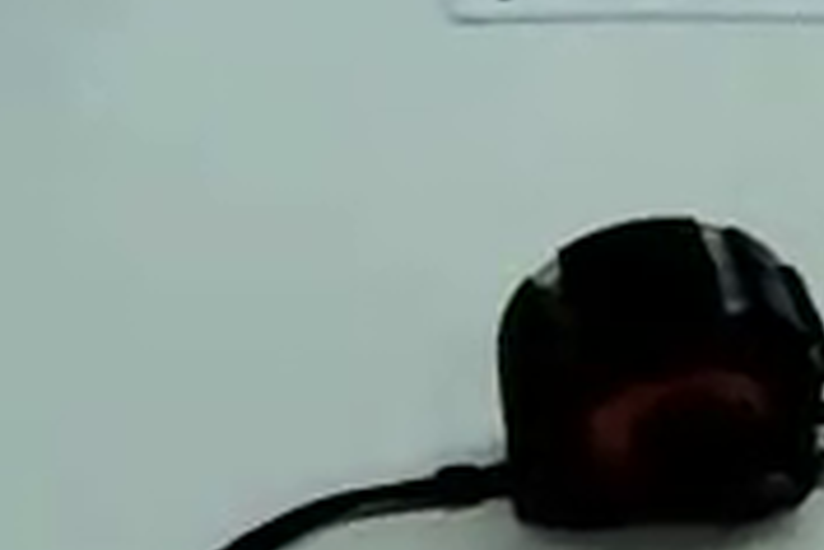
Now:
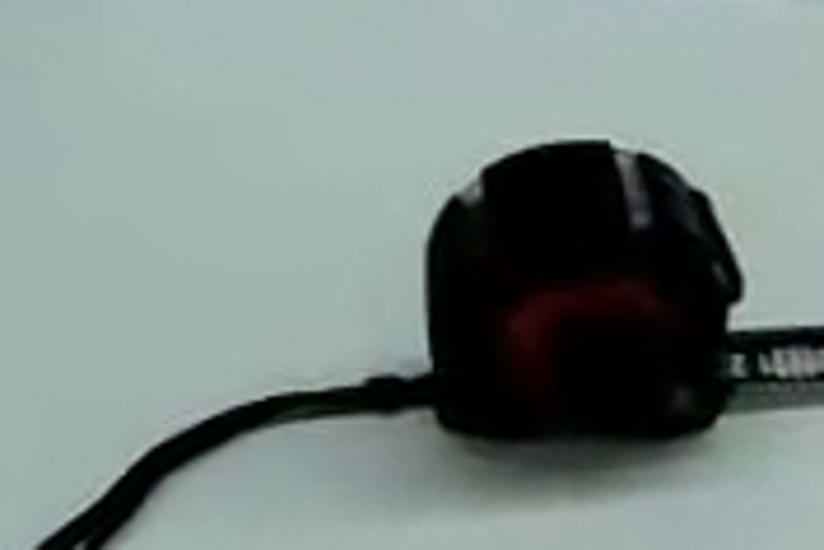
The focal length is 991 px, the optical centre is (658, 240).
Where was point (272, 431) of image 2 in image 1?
[342, 529]
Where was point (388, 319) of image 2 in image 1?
[455, 403]
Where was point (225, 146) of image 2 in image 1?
[267, 213]
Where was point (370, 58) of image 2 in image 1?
[412, 110]
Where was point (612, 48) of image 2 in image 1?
[663, 91]
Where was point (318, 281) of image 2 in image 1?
[377, 360]
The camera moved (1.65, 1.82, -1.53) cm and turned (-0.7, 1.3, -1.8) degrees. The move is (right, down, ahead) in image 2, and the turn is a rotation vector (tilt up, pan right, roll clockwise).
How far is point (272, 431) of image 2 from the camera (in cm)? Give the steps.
Same point in image 1: (342, 529)
Lens distortion: too large to triangulate
Estimated depth ≈ 27.6 cm
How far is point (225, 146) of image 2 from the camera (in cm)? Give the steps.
Same point in image 1: (267, 213)
Lens distortion: too large to triangulate
Estimated depth ≈ 36.9 cm
